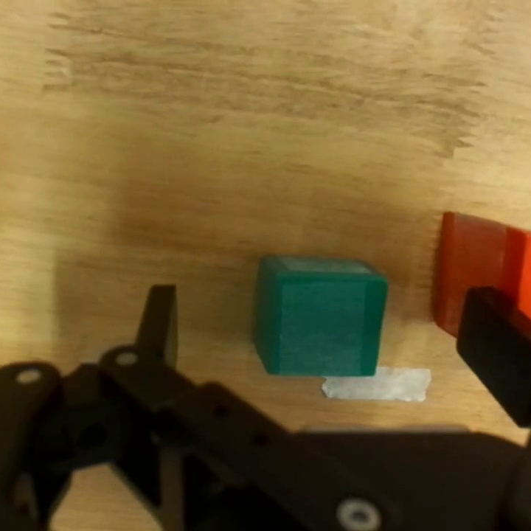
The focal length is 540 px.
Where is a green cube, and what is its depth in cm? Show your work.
Location: (318, 293)
Edges: (318, 374), (322, 258)
Size in pixels = √((322 − 318)² + (374 − 258)²) = 116 px
True size ≈ 3.5 cm
Distance from the camera = focal length × true size ÷ size in pixels = 540 × 3.5 ÷ 116 = 16.3 cm
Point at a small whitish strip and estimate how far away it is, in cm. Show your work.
Location: (397, 384)
Edges: (324, 382), (428, 384)
Size in pixels = √((428 − 324)² + (384 − 382)²) = 104 px
True size ≈ 3.9 cm
Distance from the camera = focal length × true size ÷ size in pixels = 540 × 3.9 ÷ 104 = 20.2 cm
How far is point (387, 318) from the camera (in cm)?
18.7
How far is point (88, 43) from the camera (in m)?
0.157
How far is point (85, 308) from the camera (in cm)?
17.5
